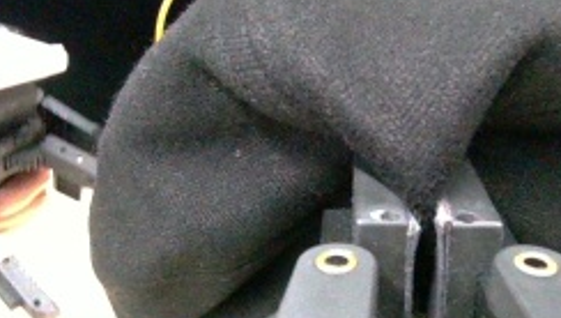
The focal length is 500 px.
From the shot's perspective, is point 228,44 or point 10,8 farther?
point 10,8

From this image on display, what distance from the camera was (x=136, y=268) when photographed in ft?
0.32

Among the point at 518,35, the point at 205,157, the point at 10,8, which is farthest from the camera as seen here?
the point at 10,8

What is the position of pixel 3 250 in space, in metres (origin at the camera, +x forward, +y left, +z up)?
(0.542, 0.270, -0.089)

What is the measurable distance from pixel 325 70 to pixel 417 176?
0.92 inches

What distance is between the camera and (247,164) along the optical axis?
94 mm

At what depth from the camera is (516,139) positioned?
98 millimetres

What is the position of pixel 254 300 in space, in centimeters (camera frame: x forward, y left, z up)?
(9.9, 0.5, -2.7)

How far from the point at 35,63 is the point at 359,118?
0.25 metres

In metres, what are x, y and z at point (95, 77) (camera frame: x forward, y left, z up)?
(1.248, 0.428, 0.194)

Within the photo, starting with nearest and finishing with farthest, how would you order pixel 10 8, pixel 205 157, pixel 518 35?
pixel 518 35, pixel 205 157, pixel 10 8

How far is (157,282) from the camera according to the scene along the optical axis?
0.319ft

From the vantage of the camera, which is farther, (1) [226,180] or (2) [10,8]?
(2) [10,8]

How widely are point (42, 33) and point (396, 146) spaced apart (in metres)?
1.21

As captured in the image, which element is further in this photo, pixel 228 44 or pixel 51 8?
pixel 51 8

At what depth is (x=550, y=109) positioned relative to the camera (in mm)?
84

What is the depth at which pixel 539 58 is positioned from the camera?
0.08 metres

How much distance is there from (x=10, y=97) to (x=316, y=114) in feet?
0.84

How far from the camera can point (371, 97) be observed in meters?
0.08

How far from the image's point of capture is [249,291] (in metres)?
0.10

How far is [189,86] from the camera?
0.09 metres

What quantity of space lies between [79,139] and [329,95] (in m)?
0.27
